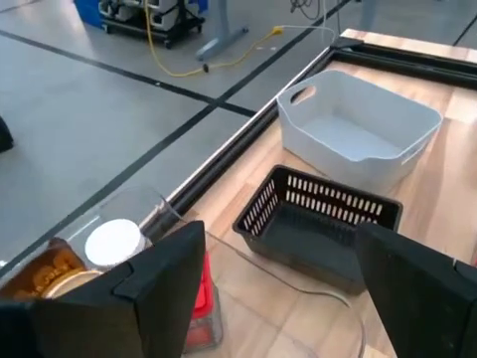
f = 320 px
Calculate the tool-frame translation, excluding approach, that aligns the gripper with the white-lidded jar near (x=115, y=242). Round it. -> Left 0.12 metres; down 0.08 metres
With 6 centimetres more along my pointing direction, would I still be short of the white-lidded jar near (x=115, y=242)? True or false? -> True
